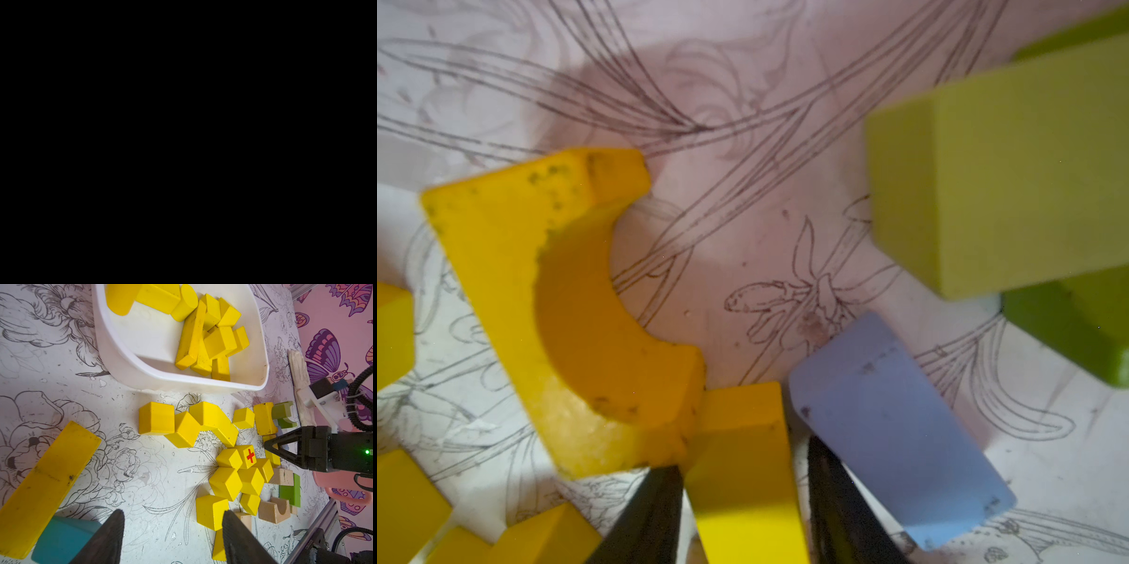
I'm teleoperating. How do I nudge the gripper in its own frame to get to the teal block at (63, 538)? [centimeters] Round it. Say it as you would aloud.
eight centimetres to the left / four centimetres down / one centimetre forward

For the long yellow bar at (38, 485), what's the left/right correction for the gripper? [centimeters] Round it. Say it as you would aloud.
ten centimetres to the left

